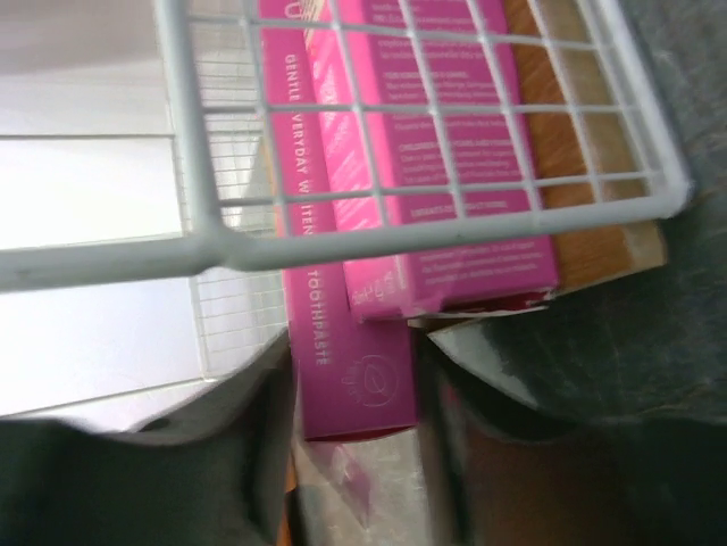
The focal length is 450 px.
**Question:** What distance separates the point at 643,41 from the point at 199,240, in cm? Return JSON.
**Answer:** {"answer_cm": 8.6}

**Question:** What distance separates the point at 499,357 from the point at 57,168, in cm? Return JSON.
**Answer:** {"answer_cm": 34.8}

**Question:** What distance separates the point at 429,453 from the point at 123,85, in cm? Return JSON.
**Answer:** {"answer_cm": 36.5}

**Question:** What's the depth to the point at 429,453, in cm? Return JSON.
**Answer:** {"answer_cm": 9.7}

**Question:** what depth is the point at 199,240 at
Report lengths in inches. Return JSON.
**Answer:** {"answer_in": 1.9}

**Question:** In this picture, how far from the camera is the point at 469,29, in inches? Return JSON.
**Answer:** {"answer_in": 3.3}

